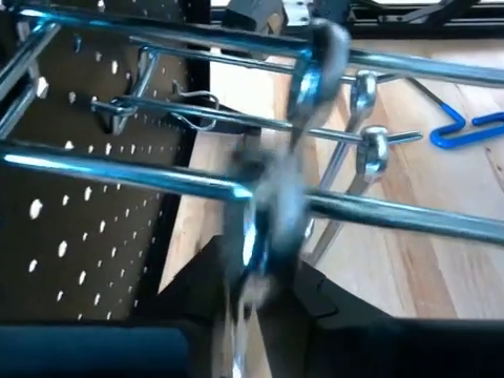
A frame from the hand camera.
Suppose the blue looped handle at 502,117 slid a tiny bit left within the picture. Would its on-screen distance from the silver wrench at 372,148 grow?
no
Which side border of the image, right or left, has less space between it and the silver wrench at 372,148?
right
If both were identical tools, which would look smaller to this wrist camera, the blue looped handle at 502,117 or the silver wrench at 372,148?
the blue looped handle
